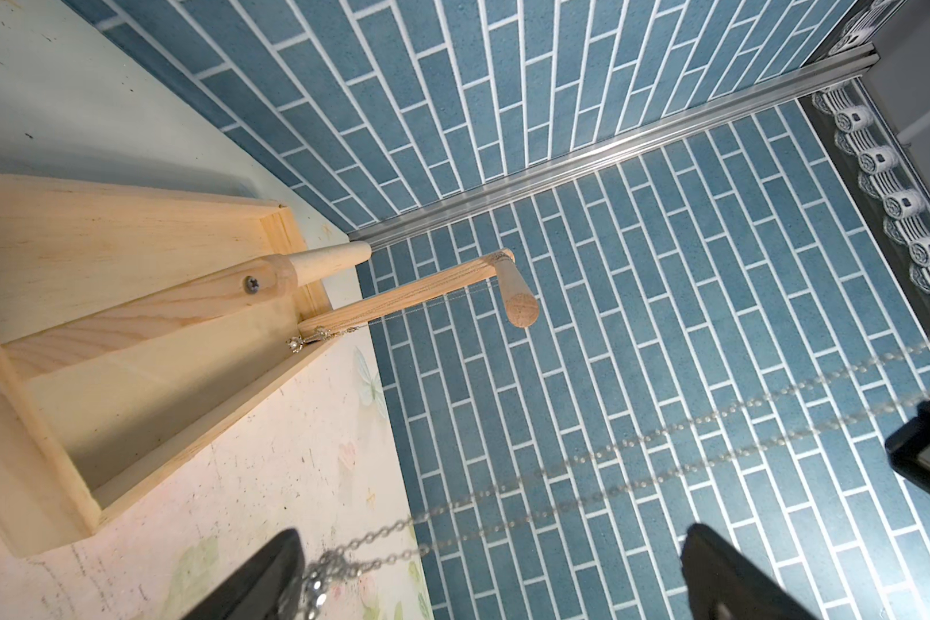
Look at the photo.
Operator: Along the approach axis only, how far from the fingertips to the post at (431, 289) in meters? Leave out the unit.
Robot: 0.305
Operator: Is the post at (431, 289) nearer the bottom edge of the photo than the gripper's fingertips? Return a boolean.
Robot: false
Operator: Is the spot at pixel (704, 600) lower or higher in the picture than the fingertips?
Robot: lower
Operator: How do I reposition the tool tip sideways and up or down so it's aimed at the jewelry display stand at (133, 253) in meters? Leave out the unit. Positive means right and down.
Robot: (-0.242, -0.004)
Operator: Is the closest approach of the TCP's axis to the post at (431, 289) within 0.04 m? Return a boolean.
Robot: false
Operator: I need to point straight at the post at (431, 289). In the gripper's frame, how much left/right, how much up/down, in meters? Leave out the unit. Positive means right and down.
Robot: (-0.064, 0.074)
